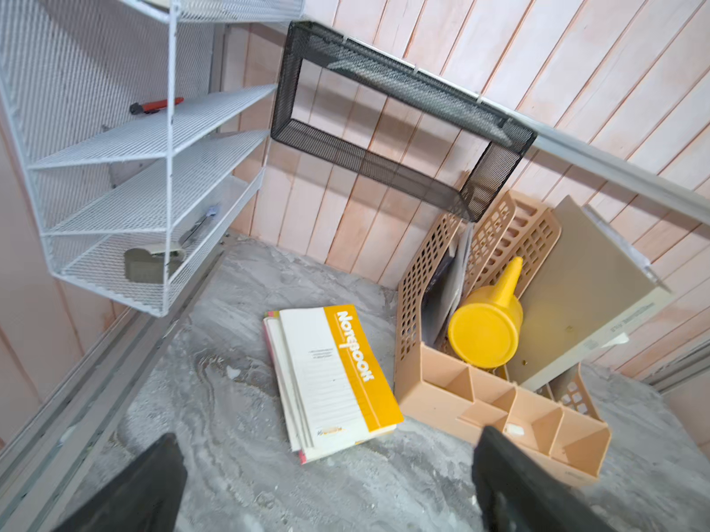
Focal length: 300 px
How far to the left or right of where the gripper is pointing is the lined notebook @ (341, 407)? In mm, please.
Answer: About 17 millimetres to the right.
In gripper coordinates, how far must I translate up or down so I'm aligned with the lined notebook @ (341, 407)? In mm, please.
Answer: Shift 246 millimetres down.
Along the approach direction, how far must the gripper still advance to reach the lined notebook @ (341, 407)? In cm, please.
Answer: 22.0 centimetres or so.
